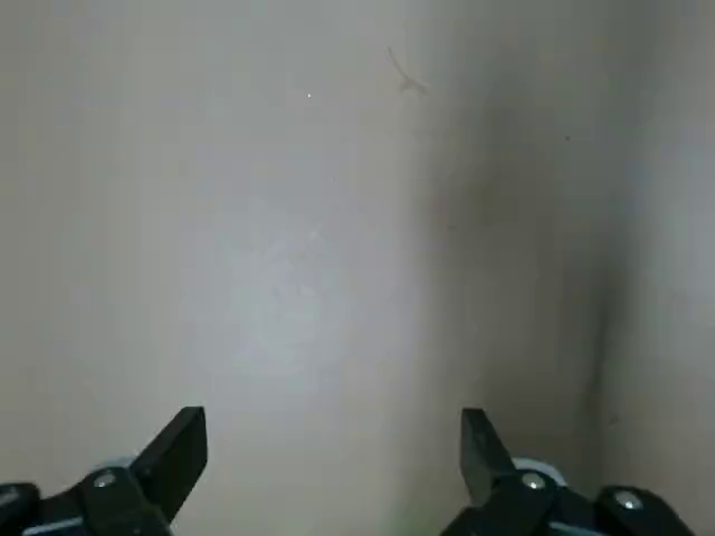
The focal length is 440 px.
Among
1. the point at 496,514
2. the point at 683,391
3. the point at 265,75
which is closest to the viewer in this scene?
the point at 496,514

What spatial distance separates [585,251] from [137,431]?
681 millimetres

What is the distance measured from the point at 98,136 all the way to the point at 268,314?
0.32 meters

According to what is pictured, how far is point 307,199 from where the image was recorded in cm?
57.0

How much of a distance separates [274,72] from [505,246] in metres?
0.37

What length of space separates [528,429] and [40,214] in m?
0.74

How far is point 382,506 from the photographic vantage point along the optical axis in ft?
2.11

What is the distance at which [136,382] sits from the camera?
2.034ft

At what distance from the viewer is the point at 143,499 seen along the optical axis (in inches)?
3.22

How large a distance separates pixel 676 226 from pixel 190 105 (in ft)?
2.13

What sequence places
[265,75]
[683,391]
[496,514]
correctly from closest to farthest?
[496,514], [265,75], [683,391]

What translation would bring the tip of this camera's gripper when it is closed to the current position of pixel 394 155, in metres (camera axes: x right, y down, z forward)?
(0.054, -0.203, 0.401)

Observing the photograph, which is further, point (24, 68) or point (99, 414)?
point (99, 414)

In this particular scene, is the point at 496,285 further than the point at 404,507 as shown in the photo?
No

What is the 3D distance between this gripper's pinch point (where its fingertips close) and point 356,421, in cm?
49.2

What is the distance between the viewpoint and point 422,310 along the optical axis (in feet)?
1.94

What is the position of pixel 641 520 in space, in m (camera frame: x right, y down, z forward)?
(0.055, 0.048, 0.084)

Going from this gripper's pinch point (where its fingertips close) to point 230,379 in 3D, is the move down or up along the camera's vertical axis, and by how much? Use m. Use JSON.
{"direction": "down", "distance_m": 0.099}

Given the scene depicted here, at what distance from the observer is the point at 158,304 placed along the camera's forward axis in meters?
0.60

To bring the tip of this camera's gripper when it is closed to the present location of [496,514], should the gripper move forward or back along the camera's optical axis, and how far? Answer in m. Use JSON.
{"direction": "back", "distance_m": 0.072}

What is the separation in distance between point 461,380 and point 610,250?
0.862ft

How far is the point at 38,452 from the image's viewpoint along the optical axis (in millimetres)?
643

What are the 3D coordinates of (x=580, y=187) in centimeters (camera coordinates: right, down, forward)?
(28.5, -11.3, 55.7)

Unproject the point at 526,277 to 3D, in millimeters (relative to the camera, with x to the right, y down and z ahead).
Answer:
(224, 4, 578)

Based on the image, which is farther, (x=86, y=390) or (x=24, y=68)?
(x=86, y=390)

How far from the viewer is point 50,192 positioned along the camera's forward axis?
577mm

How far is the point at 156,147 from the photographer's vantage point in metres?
0.56
